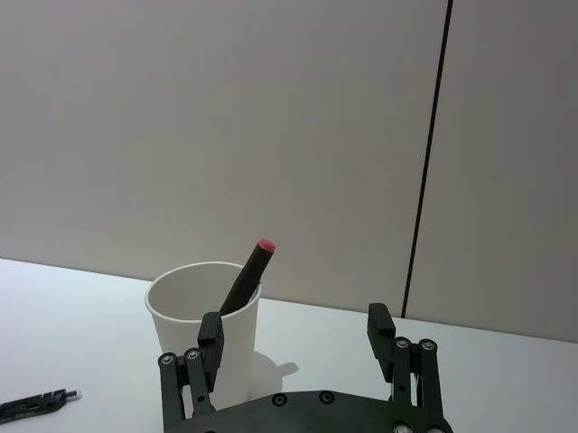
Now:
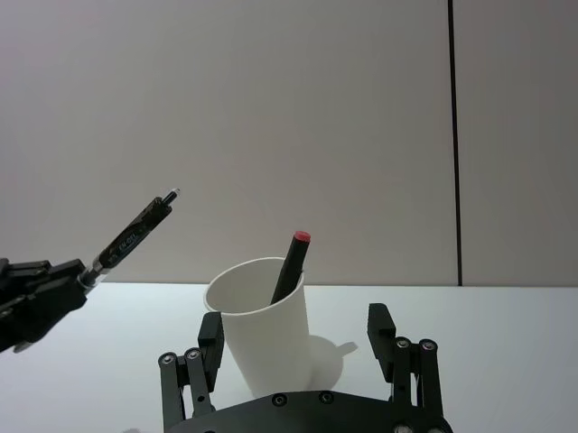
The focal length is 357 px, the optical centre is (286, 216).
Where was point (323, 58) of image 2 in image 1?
[313, 67]
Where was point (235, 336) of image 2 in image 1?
[176, 345]
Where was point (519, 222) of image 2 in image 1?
[468, 264]
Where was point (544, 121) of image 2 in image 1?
[505, 173]
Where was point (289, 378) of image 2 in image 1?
[226, 397]
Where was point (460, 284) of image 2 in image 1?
[403, 316]
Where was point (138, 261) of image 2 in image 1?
[64, 244]
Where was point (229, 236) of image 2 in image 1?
[176, 233]
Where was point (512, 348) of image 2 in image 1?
[449, 385]
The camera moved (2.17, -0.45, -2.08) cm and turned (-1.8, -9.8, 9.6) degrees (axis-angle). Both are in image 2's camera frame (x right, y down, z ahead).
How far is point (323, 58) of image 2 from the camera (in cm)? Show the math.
In image 1: (313, 67)
Lens distortion: small
With the camera's turn undone = (313, 67) rotated by (1.8, 9.8, -9.6) degrees = (349, 42)
Shift in x = 349 - 323 = 26 px
Pixels from centre = 349 - 286 = 63 px
Depth = (focal length * move right - pixels from centre * move ahead) / shift = (357 * 2.17 - 63 * (-2.08)) / 26 = (774.69 - (-131.04)) / 26 = 905.73 / 26 = 34.8 cm
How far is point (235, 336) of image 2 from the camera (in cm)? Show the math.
In image 1: (176, 345)
Lens distortion: small
With the camera's turn undone = (176, 345) rotated by (1.8, 9.8, -9.6) degrees = (262, 339)
Shift in x = 262 - 235 = 27 px
Pixels from centre = 262 - 286 = -24 px
Depth = (focal length * move right - pixels from centre * move ahead) / shift = (357 * 2.17 - (-24) * (-2.08)) / 27 = (774.69 - 49.92) / 27 = 724.77 / 27 = 26.8 cm
